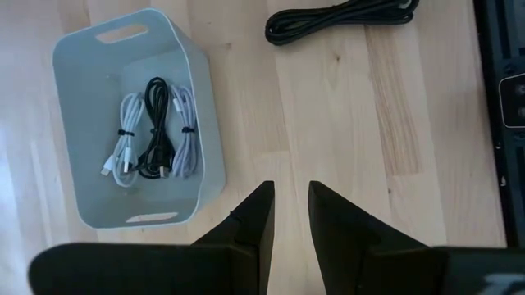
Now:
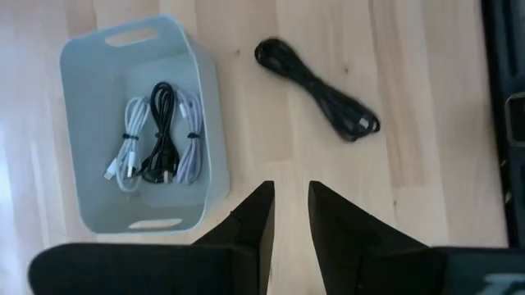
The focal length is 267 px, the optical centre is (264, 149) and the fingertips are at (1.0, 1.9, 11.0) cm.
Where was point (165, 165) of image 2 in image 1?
[160, 160]
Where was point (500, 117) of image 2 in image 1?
[495, 101]
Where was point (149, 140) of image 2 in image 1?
[145, 136]
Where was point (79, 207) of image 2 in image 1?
[77, 204]
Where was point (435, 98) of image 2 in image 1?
[427, 83]
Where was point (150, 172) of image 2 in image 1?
[146, 167]
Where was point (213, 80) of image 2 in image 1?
[205, 74]
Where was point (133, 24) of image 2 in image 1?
[123, 18]
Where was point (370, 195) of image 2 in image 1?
[365, 185]
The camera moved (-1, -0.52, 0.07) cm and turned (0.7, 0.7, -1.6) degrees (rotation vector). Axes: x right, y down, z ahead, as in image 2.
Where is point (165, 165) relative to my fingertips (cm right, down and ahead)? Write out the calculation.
Match in image 1: (160, 160)
Lens distortion: small
Corrected for the turn = (160, 160) rotated by (-0.7, -0.7, 1.6) degrees = (156, 160)
Parallax in x = 156 - 165 = -9 px, too small to triangulate
Estimated depth ~ 30.7 cm
Right of the camera = (x - centre x) * depth / focal length = (165 - 264) * 30.7 / 267 = -11.4 cm
Down from the camera = (y - centre y) * depth / focal length = (165 - 149) * 30.7 / 267 = 1.8 cm
Offset = (right, down, depth) - fingertips = (-11.4, 1.8, 30.7) - (1.0, 1.9, 11.0) = (-12.4, -0.1, 19.7) cm
Between the fingers? no
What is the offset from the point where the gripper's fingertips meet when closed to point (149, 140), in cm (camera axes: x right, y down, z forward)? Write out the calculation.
Match in image 1: (145, 136)
Lens distortion: small
Corrected for the turn = (145, 136) rotated by (-0.7, -0.7, 1.6) degrees = (142, 136)
Parallax in x = 142 - 149 = -7 px, too small to triangulate
Estimated depth ~ 32.4 cm
Right of the camera = (x - centre x) * depth / focal length = (149 - 264) * 32.4 / 267 = -14.0 cm
Down from the camera = (y - centre y) * depth / focal length = (140 - 149) * 32.4 / 267 = -1.1 cm
Offset = (right, down, depth) - fingertips = (-14.0, -1.1, 32.4) - (1.0, 1.9, 11.0) = (-15.0, -3.0, 21.4) cm
Between the fingers? no
